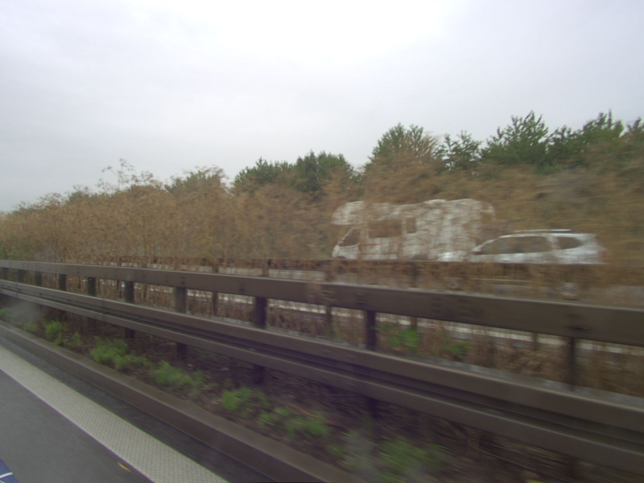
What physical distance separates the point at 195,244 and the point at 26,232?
705 centimetres

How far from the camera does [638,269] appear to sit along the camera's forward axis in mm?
2548

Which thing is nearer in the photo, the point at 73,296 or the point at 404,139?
the point at 404,139

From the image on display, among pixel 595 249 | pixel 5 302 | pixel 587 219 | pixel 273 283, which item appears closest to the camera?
pixel 595 249

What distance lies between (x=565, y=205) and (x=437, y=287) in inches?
46.0

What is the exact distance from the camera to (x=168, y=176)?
590 cm

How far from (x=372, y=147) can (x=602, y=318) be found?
2199mm

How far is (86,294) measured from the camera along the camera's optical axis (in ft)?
32.2

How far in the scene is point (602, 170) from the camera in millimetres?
3140

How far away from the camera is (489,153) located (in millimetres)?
32701

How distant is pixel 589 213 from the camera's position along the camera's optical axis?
9.49 feet

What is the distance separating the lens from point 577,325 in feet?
7.39

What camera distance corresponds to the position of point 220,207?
6146 millimetres

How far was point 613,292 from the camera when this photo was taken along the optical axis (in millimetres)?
2842

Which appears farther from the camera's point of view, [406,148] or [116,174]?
[116,174]

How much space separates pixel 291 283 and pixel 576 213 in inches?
143

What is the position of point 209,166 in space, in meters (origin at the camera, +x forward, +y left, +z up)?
(5.53, 1.58, 1.02)

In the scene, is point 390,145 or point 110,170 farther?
point 110,170

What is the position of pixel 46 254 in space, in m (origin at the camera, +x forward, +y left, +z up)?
(10.49, 7.60, -0.34)

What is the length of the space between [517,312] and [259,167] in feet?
144

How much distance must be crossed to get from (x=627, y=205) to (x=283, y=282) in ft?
14.1

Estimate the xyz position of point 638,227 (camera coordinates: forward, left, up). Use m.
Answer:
(2.78, -2.04, 0.09)

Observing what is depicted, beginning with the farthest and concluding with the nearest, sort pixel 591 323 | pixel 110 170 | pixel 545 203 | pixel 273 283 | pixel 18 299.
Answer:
pixel 18 299 > pixel 110 170 > pixel 273 283 > pixel 545 203 > pixel 591 323
